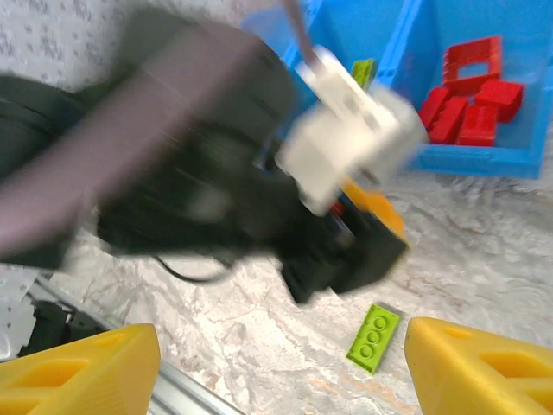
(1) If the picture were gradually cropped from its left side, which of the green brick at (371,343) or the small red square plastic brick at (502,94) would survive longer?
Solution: the small red square plastic brick
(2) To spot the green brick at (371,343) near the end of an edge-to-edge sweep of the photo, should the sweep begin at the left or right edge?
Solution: left
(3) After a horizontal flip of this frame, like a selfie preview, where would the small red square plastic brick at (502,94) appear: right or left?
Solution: left
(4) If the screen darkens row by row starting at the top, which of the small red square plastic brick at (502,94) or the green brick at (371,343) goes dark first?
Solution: the small red square plastic brick
